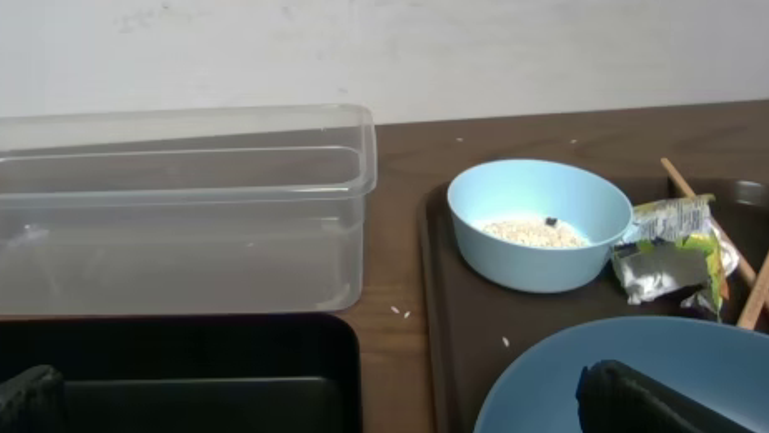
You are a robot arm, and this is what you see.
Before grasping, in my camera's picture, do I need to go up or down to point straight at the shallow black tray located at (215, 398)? Down.
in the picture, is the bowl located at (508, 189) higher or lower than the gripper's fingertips Higher.
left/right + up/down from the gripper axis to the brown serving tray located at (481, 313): 10.1 centimeters right and 14.5 centimeters down.
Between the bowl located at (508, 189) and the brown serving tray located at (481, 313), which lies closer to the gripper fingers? The brown serving tray.
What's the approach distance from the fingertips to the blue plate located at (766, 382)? 11.6 centimeters.
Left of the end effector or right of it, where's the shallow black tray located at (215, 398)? Left.
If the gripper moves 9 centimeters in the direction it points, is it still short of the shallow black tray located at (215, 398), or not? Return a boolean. True
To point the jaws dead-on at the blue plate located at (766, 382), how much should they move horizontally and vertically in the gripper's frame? 20.6 centimeters right and 11.3 centimeters down.
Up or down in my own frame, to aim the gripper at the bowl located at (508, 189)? Down.
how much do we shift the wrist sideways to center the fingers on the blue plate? 20.6 centimeters right.
